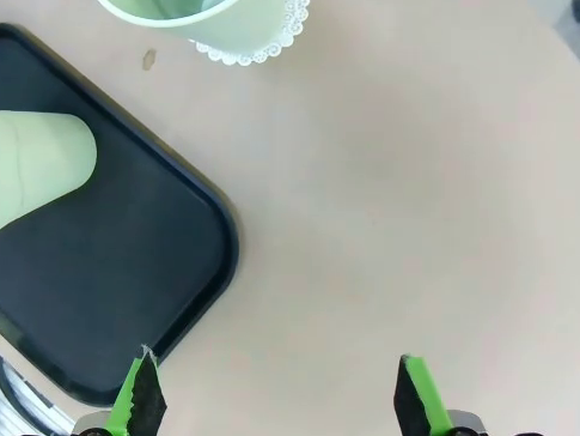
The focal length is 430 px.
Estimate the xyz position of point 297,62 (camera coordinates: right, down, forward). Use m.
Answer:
(0.006, -0.114, 0.307)

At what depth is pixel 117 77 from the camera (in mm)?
317

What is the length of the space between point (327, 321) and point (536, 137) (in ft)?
0.748

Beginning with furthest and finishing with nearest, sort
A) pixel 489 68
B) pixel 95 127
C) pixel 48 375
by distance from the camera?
pixel 48 375, pixel 95 127, pixel 489 68

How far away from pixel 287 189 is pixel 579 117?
24.9cm

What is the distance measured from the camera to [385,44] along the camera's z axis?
0.298 metres

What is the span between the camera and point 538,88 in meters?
0.293

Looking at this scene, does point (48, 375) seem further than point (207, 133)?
Yes

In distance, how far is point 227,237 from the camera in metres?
0.333

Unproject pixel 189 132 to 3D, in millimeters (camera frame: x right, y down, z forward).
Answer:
(-77, -66, 324)

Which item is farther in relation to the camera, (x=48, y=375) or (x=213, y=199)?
(x=48, y=375)

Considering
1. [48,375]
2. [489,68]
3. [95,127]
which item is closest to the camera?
[489,68]

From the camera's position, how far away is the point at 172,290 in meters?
0.351

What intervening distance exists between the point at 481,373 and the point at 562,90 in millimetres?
254

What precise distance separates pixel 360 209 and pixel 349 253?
3.6 centimetres

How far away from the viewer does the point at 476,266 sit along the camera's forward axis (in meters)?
0.329

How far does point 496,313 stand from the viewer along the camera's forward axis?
33.7 cm

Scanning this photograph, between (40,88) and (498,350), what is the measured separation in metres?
0.460

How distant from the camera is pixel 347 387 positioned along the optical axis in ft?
1.193

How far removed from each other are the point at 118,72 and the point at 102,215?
119 mm

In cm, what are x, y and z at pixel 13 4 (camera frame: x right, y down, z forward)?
(-24.8, -20.1, 30.6)

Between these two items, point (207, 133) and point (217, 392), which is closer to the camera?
point (207, 133)

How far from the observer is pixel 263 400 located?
37.3cm
